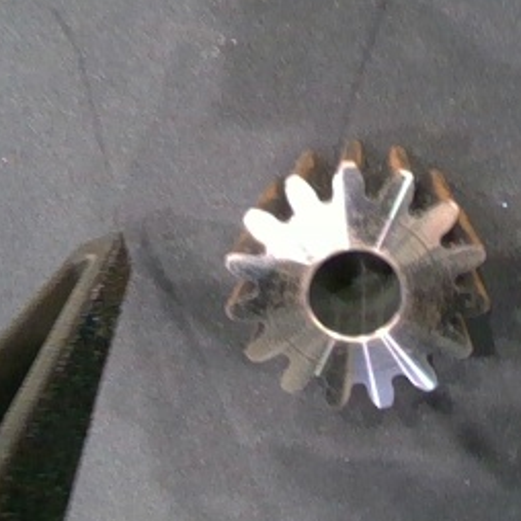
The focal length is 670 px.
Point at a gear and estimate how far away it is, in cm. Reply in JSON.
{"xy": [362, 302], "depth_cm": 11.8}
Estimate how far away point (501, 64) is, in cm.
11.7
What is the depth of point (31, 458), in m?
0.08
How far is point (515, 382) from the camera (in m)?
0.14
